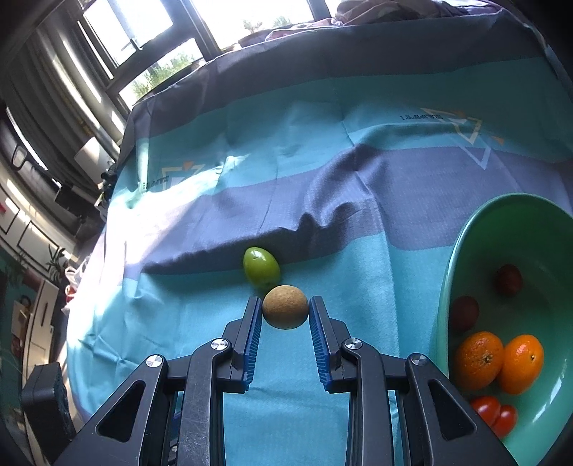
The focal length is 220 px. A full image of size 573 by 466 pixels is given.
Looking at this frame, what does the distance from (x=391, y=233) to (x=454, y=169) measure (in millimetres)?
150

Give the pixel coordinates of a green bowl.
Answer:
[519,229]

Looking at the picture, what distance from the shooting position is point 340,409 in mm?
130

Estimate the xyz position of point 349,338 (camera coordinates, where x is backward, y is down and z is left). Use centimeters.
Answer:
(-8.2, 3.7, -2.6)

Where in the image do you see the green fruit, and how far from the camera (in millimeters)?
[261,272], 205 millimeters

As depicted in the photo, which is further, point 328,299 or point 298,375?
point 328,299

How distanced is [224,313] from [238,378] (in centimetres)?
16.3

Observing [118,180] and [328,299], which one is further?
[118,180]

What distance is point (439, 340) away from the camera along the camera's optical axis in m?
0.077

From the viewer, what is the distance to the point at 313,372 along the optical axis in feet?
0.517

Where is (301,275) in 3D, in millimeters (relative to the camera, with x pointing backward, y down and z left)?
(-212, 28, -15)

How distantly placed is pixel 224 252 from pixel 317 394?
16.9cm

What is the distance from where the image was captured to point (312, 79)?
361 mm

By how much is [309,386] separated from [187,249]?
0.204 meters

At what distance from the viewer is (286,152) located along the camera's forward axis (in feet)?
1.136

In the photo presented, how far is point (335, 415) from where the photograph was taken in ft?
0.421

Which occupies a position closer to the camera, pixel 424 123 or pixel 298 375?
pixel 298 375

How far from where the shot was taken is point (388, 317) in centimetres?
13.2

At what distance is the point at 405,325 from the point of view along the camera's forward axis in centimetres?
15.0
